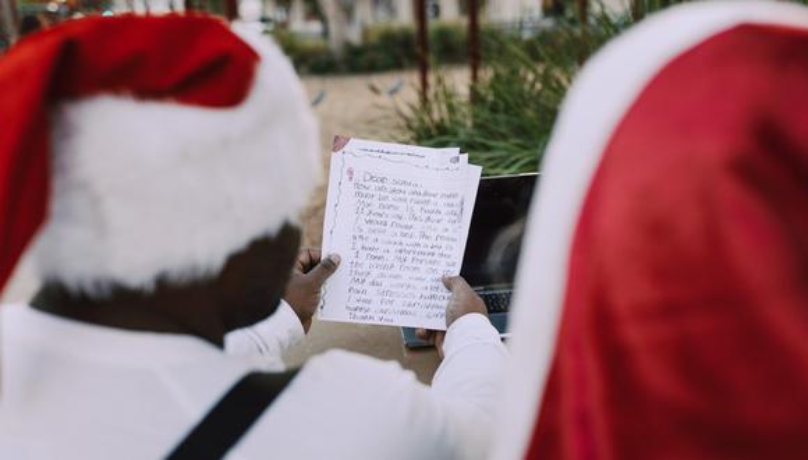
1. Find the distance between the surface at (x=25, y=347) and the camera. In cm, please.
117
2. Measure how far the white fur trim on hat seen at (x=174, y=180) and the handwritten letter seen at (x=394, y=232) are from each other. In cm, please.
50
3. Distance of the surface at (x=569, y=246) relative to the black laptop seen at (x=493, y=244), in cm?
74
